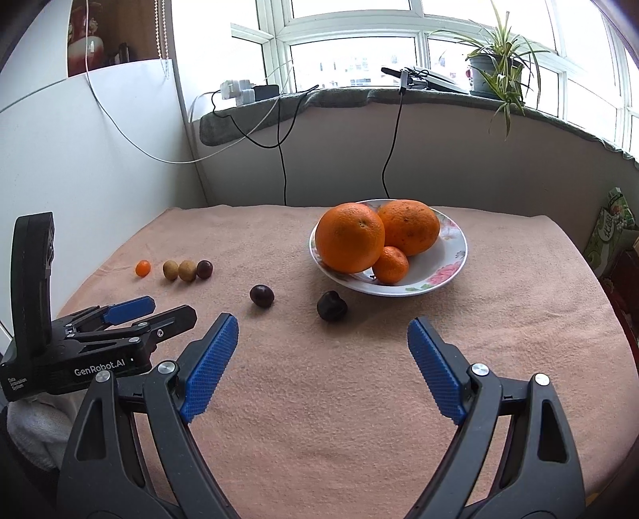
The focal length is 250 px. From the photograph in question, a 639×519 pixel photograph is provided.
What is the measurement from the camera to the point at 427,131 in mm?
415

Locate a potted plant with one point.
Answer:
(495, 68)

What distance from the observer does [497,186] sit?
43.5 cm

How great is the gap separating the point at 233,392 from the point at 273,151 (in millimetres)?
485

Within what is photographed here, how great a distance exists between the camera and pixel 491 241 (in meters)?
0.280

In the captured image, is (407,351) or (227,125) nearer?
(407,351)

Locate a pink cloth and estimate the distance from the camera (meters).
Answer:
[320,399], 0.157 meters

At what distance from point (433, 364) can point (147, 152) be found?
616 mm

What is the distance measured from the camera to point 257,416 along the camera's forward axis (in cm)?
14.9

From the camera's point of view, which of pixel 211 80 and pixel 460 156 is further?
pixel 211 80

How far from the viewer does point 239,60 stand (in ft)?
2.425

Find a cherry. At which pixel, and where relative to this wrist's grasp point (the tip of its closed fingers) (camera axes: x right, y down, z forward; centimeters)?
[332,306], offset (0.9, 1.1, 8.5)

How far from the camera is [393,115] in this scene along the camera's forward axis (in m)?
0.414

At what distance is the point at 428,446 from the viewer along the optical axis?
0.375 ft

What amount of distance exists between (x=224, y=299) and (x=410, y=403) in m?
0.216

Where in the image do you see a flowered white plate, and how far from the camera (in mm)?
(439, 264), 238 mm

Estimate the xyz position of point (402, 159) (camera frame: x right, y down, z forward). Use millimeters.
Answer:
(166, -189, 460)

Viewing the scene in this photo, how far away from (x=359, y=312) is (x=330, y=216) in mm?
92

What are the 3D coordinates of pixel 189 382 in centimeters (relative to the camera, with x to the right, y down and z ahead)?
(-4.3, 4.2, 6.3)

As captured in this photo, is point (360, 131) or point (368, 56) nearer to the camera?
point (360, 131)

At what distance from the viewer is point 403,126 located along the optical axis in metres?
0.421

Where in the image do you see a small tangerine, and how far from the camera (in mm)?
(390, 264), 228 mm
